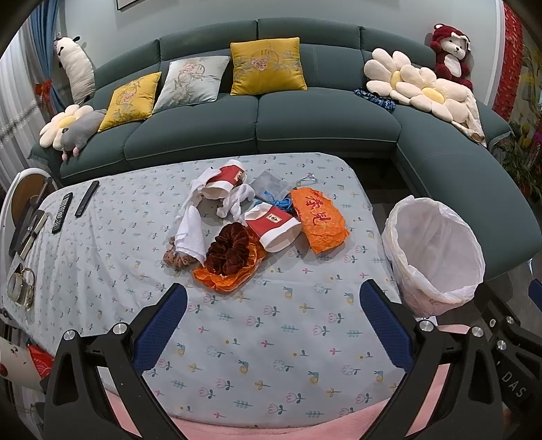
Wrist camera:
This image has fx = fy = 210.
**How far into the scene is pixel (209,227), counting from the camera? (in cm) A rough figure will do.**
41 centimeters.

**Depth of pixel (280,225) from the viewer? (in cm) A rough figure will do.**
The depth is 36 centimeters.

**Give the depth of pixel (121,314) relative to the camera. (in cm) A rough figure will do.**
I'd estimate 29 centimeters.

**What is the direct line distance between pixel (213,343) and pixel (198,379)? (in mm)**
Estimated: 63 millimeters.

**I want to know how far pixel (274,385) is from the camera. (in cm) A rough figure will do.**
Depth: 22 centimeters.

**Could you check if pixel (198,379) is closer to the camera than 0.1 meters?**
nope

